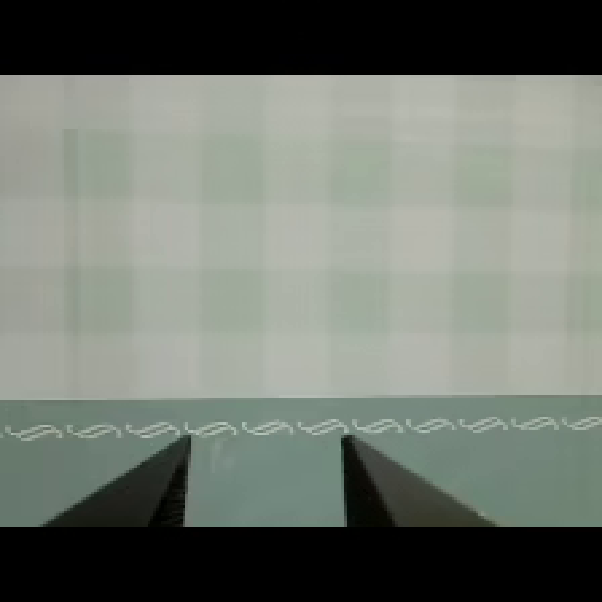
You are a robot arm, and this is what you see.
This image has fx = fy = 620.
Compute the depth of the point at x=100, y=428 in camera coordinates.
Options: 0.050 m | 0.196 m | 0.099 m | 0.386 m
0.386 m
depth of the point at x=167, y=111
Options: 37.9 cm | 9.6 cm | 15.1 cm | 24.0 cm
37.9 cm
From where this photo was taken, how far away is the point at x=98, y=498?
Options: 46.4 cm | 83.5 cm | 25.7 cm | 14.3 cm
14.3 cm
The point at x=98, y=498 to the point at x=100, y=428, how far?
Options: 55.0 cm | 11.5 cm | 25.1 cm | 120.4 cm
25.1 cm
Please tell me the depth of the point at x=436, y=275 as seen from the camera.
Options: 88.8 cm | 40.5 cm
40.5 cm
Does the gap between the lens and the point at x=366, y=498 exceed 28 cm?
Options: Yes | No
No
